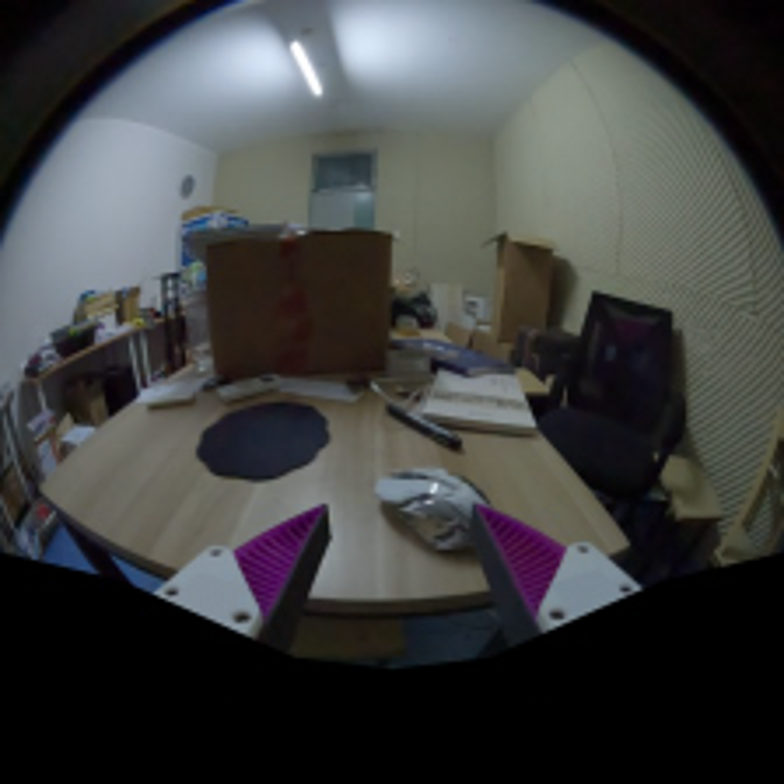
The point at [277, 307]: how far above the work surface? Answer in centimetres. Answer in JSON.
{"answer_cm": 15.1}

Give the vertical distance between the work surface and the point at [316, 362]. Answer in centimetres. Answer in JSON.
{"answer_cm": 2.3}

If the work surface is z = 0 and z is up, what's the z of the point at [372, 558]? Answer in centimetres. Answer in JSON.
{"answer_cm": 0.0}

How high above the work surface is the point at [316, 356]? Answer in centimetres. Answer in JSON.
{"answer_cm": 3.7}

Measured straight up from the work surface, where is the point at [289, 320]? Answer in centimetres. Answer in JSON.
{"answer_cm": 12.3}

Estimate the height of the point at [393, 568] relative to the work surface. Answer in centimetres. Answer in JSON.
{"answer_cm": 0.0}

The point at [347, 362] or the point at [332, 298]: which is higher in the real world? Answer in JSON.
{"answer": "point at [332, 298]"}

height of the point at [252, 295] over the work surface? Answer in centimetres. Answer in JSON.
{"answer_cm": 18.3}

